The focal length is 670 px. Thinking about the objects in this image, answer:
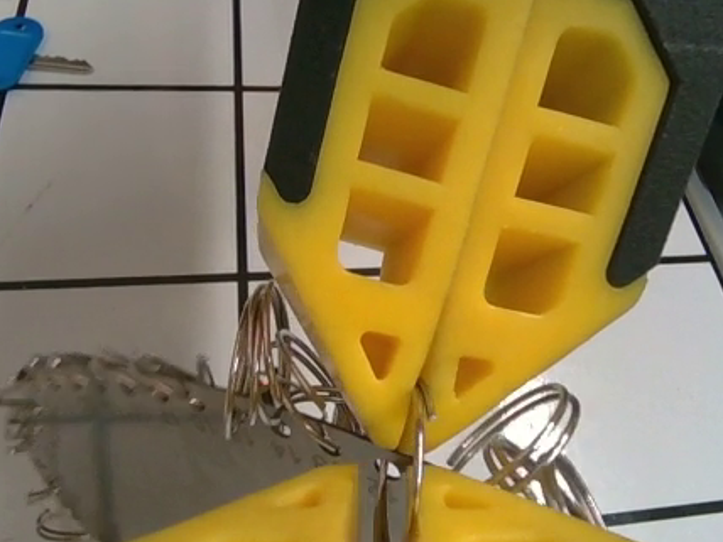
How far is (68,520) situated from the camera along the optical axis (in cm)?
20.4

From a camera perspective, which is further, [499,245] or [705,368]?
[705,368]

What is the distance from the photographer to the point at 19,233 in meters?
0.25

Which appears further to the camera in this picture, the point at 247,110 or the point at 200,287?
the point at 247,110

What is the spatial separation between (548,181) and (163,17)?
28.8cm

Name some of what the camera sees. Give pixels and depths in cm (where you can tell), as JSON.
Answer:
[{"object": "blue key", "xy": [5, 51], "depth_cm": 29.1}, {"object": "keyring", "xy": [117, 428]}]

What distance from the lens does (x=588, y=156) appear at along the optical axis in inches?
3.24

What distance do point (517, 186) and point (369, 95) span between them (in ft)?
0.09

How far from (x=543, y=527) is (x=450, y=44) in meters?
0.06

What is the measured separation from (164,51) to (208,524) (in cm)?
28.1

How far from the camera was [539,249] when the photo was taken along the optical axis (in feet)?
0.28

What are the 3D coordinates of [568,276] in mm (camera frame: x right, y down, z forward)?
(26, 1, 85)

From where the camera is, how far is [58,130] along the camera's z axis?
28.0 centimetres

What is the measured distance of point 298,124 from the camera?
77 mm

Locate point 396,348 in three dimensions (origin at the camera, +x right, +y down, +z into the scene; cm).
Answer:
(0.4, 1.0, 8.5)

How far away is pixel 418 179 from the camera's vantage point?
3.12 inches

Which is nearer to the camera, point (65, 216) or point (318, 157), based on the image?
point (318, 157)

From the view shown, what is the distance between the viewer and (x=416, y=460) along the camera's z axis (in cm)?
8.6
